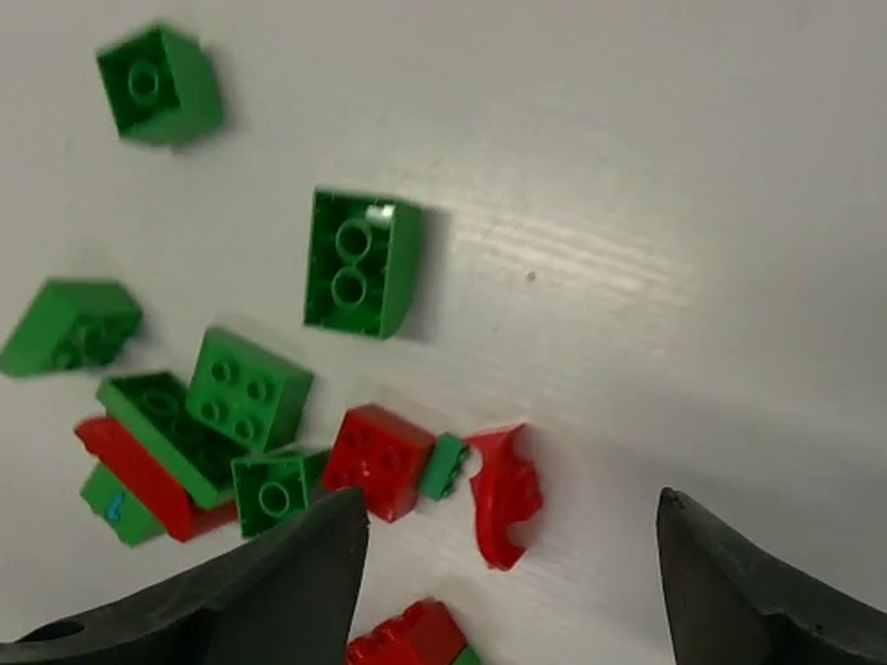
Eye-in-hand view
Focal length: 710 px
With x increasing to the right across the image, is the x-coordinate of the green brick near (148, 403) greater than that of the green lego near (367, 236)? no
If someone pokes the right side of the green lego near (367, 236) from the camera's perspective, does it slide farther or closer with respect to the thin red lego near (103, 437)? closer
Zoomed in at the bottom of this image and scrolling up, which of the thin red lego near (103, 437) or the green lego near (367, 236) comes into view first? the thin red lego
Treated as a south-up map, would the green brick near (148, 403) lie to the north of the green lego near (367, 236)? yes
